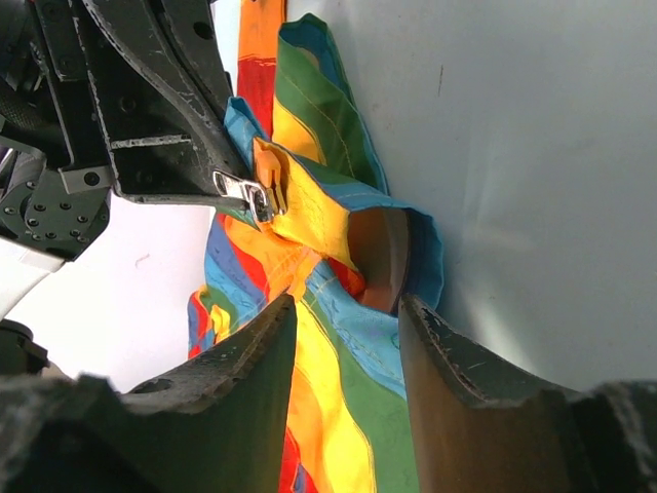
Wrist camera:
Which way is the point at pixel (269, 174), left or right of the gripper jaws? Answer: My answer: left.
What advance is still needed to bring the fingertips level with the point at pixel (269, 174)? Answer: Still 1.3 cm.
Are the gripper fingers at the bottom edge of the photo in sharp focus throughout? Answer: No, their nearest parts at the bottom of the photo look blurry.
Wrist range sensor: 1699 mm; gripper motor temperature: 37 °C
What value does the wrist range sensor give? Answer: 1699 mm
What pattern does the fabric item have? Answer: Multicoloured stripes
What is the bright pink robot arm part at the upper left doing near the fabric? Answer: It's black, not pink; it's by the metal zipper pull.
